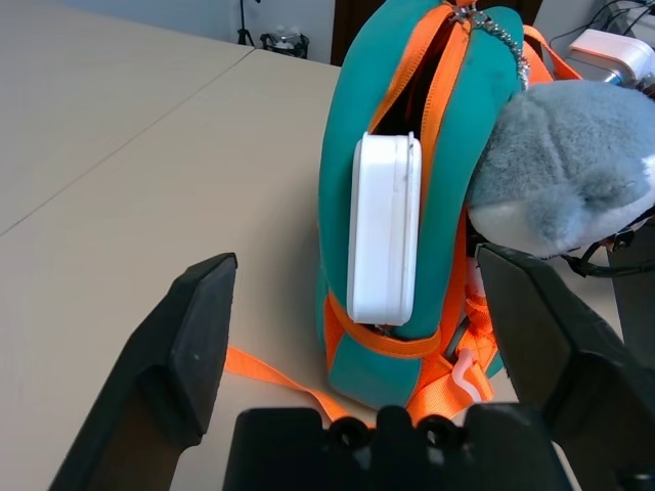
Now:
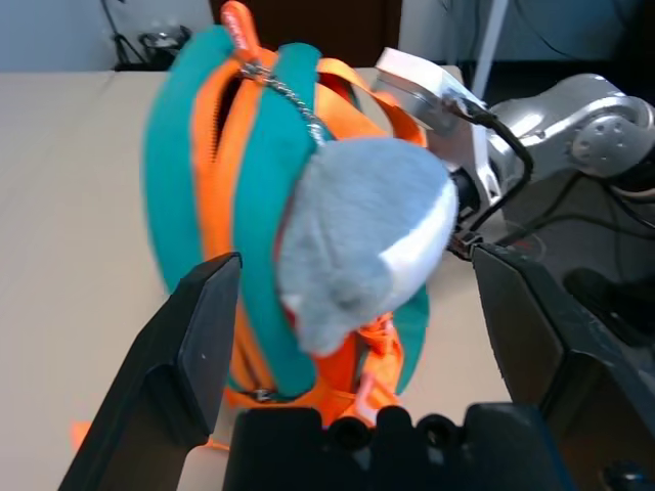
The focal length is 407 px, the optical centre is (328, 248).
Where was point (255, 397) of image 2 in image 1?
[368, 327]
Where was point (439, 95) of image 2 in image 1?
[638, 77]
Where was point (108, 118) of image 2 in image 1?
[240, 82]
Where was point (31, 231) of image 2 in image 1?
[157, 156]
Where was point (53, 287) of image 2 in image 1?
[166, 206]
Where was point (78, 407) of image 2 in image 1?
hidden
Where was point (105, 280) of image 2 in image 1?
[213, 213]
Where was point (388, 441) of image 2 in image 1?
on the gripper
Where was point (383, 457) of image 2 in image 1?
on the gripper
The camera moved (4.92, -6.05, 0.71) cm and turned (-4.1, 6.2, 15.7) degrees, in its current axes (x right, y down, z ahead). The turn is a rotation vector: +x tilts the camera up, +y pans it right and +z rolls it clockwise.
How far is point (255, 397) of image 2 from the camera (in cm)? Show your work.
Same point in image 1: (368, 327)
Lens distortion: small
Corrected for the turn = (368, 327) rotated by (4.1, -6.2, -15.7) degrees = (340, 289)
Disparity in y = 289 − 397 = -108 px
Pixels from centre = 289 − 248 = 41 px
Depth = (focal length × move down − pixels from centre × move ahead) ÷ disparity = (407 × (-6.05) − 41 × 0.71) ÷ (-108) = (-2462.35 − 29.11) ÷ (-108) = -2491.46 ÷ (-108) = 23.1 cm
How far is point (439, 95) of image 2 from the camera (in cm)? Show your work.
Same point in image 1: (638, 77)
Lens distortion: small
Corrected for the turn = (638, 77) rotated by (4.1, -6.2, -15.7) degrees = (526, -16)
Disparity in y = -16 − 95 = -111 px
Pixels from centre = -16 − 248 = -264 px
Depth = (focal length × move down − pixels from centre × move ahead) ÷ disparity = (407 × (-6.05) − (-264) × 0.71) ÷ (-111) = (-2462.35 − (-187.44)) ÷ (-111) = -2274.91 ÷ (-111) = 20.5 cm
